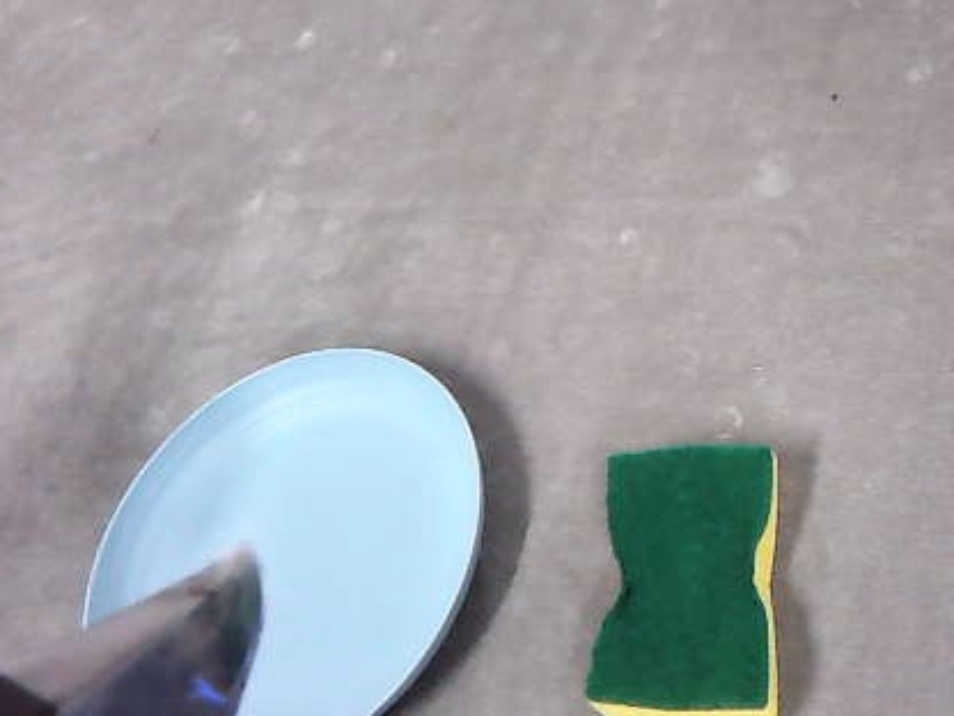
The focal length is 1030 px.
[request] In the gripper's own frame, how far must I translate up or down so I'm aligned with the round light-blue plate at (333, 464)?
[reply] down 14 cm
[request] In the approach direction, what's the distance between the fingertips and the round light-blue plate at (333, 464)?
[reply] roughly 33 cm
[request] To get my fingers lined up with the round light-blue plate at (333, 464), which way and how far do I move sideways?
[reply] left 14 cm
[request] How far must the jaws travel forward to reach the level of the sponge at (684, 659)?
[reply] roughly 18 cm
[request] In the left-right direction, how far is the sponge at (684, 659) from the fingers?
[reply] right 2 cm
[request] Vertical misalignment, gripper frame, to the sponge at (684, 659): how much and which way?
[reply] down 15 cm
